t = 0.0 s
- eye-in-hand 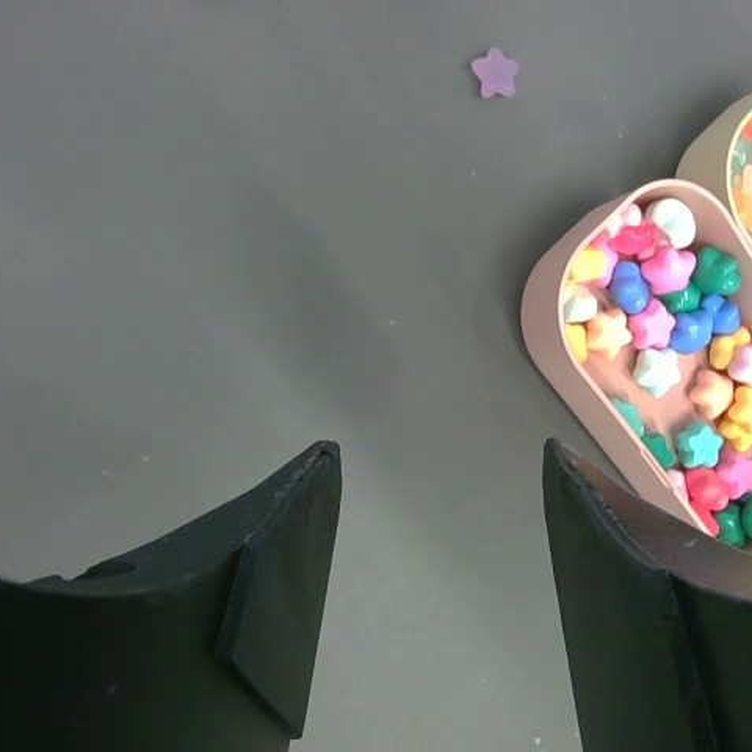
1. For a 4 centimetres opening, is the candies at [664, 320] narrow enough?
Yes
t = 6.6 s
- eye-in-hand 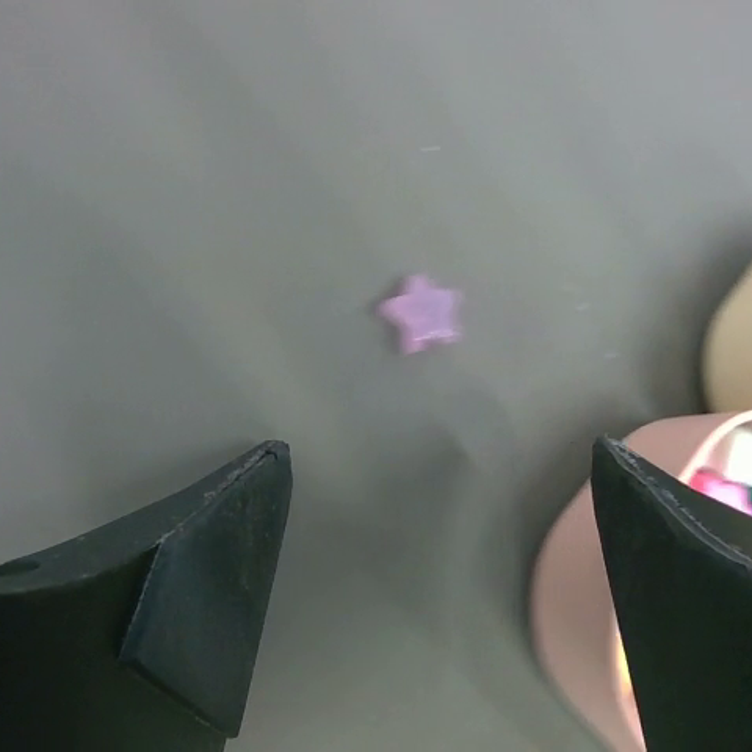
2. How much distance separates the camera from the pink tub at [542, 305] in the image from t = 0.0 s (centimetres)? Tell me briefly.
Approximately 25.2 centimetres.
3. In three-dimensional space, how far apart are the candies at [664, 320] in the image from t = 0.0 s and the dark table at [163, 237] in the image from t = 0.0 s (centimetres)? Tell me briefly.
~21.9 centimetres
